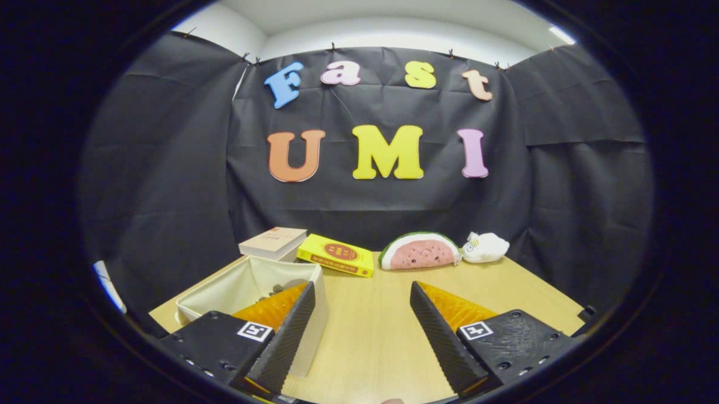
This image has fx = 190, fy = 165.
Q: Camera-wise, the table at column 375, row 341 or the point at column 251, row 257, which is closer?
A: the table at column 375, row 341
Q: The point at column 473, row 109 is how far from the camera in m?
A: around 0.87m
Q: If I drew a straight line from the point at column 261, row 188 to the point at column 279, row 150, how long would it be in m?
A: around 0.26m
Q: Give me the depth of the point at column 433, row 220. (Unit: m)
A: around 0.96m
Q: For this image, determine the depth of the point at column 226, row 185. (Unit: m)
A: around 0.95m
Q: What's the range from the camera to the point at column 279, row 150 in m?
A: around 0.98m
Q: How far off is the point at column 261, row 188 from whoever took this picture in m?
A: around 0.99m
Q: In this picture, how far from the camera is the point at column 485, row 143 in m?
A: around 0.88m
